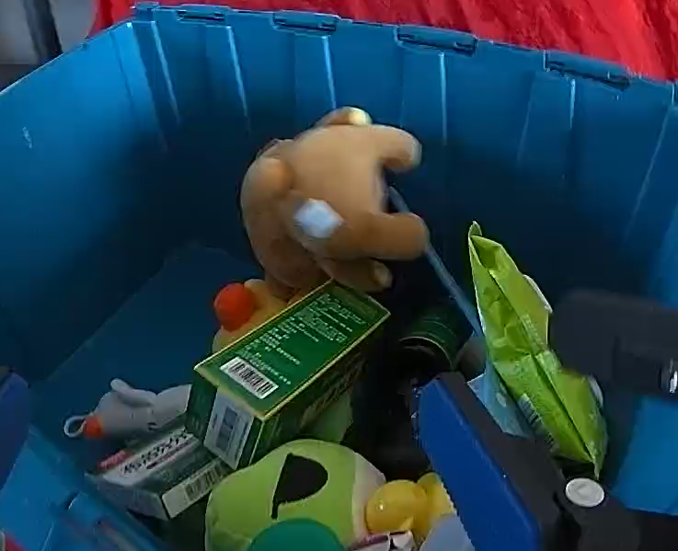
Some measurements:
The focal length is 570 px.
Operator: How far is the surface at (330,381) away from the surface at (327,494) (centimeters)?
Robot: Close to 10.1cm.
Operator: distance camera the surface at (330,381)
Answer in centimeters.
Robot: Depth: 35.4cm.
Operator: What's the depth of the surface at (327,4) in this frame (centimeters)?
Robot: Roughly 54.1cm.
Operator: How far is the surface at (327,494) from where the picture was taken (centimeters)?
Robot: Roughly 26.1cm.
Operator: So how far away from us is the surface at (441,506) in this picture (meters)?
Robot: Its depth is about 0.247m.
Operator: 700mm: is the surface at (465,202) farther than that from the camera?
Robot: Nope
